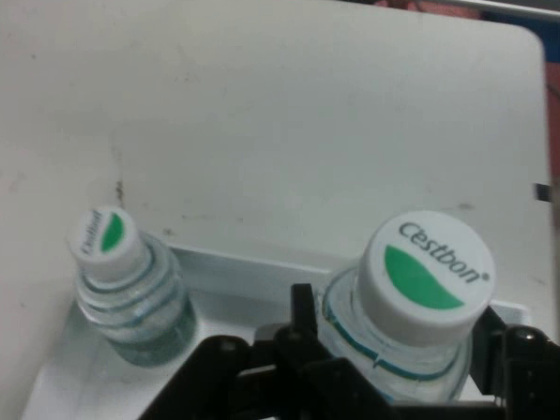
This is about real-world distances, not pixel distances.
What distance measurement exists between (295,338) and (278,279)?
0.932ft

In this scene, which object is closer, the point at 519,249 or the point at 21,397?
the point at 21,397

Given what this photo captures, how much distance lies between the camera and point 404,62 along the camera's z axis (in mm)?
583

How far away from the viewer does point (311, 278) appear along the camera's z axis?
404 mm

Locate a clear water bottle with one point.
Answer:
(423, 277)

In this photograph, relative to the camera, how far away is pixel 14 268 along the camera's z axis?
46.8 cm

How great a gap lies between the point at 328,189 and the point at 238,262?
0.142m

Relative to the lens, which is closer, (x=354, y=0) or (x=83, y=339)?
(x=83, y=339)

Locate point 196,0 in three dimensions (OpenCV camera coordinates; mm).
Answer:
(-90, -227, 618)

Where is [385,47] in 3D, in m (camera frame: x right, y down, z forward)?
(0.111, -0.170, 0.593)

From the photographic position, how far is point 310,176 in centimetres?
51.4

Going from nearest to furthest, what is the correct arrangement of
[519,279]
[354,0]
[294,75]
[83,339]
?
1. [83,339]
2. [519,279]
3. [294,75]
4. [354,0]

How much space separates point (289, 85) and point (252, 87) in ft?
0.119

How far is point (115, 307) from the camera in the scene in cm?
30.1

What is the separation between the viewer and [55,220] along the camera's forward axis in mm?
489

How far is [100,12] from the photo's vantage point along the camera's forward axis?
0.606 metres

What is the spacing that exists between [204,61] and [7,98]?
0.627 ft

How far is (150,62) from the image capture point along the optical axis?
57.4 centimetres
